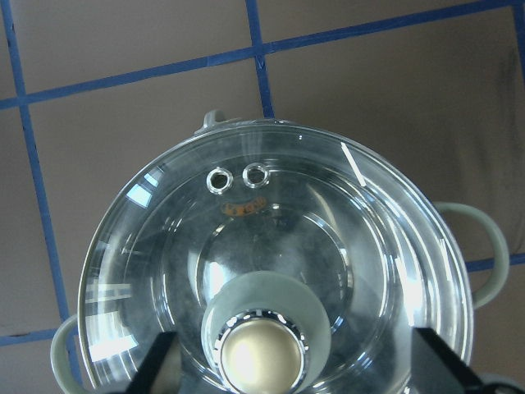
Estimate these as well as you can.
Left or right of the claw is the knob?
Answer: left
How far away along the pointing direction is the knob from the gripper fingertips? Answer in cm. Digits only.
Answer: 1.1
